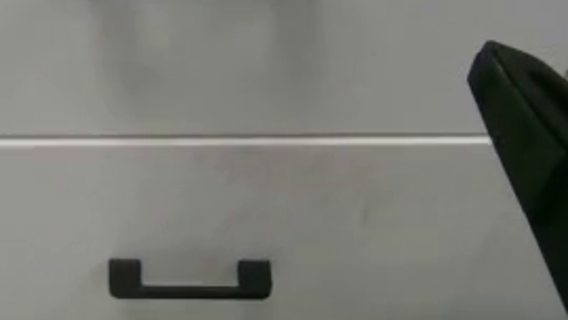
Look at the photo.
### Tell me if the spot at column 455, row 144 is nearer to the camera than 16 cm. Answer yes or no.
no

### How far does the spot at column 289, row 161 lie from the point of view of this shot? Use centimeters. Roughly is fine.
38 cm

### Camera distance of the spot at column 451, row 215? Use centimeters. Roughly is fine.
43 cm

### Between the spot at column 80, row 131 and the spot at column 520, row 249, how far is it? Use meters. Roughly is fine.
0.29 m

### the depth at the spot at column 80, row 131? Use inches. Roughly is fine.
14 in

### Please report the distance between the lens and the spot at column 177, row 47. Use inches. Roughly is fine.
13 in

